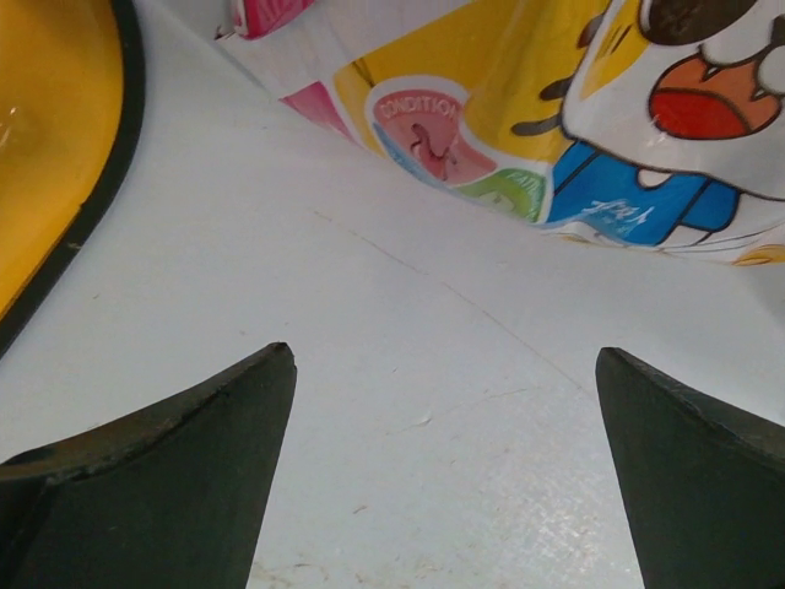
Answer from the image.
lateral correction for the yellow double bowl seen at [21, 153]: left
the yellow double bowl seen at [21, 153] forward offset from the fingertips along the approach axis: 77 millimetres
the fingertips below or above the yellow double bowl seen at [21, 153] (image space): below
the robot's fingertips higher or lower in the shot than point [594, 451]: higher
